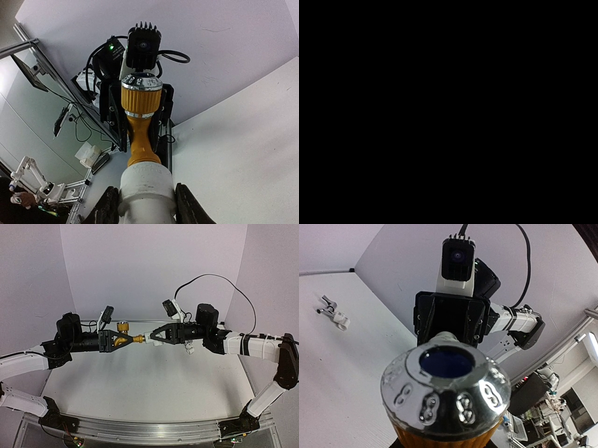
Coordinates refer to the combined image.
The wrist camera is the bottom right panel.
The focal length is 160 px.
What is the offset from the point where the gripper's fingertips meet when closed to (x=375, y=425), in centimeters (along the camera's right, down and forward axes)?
(-17.6, 18.3, 23.9)

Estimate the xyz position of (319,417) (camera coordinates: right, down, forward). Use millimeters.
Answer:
(-272, 185, 237)

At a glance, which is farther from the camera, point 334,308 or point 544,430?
point 544,430

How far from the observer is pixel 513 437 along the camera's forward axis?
70.5 cm

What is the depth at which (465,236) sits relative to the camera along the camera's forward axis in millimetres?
153

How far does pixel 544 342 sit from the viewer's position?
0.677m

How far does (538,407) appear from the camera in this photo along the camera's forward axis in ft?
9.582

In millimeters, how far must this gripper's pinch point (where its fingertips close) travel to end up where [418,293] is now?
157

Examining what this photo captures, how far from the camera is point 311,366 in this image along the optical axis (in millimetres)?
296

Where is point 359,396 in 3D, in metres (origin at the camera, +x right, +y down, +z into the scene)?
(-0.225, 0.167, 0.355)

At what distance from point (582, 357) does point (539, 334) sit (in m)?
5.591

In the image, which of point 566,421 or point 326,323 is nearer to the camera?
point 326,323

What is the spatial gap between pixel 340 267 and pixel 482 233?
71.0 cm

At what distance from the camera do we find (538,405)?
2.907 meters

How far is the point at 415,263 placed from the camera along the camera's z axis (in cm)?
68.8

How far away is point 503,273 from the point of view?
62.2 centimetres

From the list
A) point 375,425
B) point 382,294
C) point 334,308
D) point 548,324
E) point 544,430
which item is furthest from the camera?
point 544,430

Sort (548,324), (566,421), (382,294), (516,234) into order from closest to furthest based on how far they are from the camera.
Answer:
(516,234) < (548,324) < (382,294) < (566,421)

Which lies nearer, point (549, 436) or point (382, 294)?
point (382, 294)

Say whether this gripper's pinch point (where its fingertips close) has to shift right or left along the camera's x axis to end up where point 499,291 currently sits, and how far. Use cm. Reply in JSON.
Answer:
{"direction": "right", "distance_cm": 23.7}

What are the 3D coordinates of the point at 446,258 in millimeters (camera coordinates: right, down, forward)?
(1, -84, 166)

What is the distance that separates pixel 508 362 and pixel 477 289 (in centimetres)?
59.7

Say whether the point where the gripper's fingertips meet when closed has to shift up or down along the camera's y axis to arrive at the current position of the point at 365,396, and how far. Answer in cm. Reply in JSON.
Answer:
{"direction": "down", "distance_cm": 12.0}

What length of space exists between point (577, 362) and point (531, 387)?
4.540 m

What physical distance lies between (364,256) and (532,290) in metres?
0.869

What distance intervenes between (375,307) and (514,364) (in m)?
0.728

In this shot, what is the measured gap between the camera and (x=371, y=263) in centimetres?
72.9
